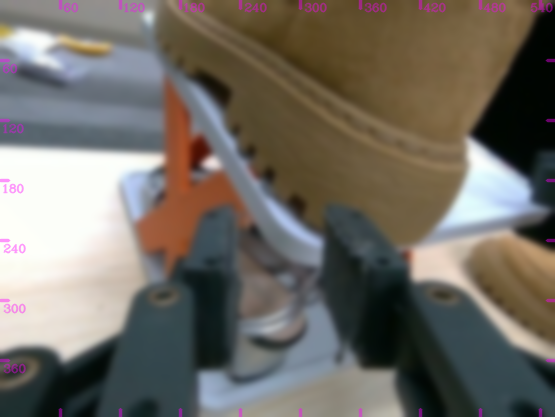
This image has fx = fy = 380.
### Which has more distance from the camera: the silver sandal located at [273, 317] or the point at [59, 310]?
the point at [59, 310]

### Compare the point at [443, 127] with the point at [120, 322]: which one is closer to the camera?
the point at [443, 127]

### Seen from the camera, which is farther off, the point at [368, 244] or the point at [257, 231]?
the point at [257, 231]

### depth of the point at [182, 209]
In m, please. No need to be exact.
0.24 metres

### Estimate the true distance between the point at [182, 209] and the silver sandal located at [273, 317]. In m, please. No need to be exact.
0.09 metres

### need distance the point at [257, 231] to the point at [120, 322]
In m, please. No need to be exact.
0.16 metres

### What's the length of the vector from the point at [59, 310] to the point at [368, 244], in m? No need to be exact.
0.26 metres

